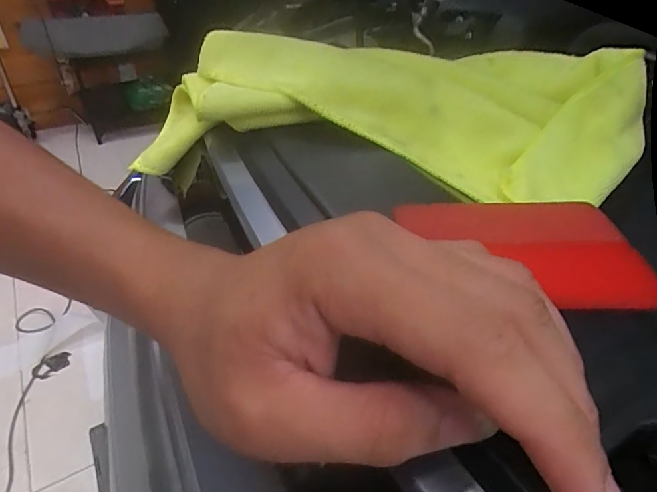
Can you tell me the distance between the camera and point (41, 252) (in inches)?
7.57

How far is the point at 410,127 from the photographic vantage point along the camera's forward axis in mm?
317

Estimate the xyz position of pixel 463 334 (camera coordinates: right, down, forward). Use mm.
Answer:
(31, 20, 99)

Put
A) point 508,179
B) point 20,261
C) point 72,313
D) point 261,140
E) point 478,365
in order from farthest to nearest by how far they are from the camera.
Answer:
1. point 72,313
2. point 261,140
3. point 508,179
4. point 20,261
5. point 478,365

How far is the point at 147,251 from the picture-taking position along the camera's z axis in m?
0.177

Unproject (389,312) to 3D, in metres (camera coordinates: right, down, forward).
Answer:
(0.015, 0.016, 0.106)

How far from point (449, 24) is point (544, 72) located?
0.390 meters

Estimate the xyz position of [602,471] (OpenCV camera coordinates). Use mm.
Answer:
(59, 48, 93)

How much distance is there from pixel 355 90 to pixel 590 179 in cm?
15.8

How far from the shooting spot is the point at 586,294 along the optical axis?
17.8 cm

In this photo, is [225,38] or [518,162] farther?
[225,38]

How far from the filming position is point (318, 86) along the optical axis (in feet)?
0.991

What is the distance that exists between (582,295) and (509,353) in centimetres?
10.2

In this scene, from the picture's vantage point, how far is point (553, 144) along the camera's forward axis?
0.278m

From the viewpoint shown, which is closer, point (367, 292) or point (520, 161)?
point (367, 292)

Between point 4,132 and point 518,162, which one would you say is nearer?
point 4,132

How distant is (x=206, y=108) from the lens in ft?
1.039

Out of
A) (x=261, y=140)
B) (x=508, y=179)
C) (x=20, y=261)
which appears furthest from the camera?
(x=261, y=140)

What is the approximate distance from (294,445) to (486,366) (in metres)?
0.057

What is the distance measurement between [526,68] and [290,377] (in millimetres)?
324

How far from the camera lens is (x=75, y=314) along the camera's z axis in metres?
1.524

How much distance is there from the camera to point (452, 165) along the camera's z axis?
11.85 inches

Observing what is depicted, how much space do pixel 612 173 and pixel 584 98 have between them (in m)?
0.060
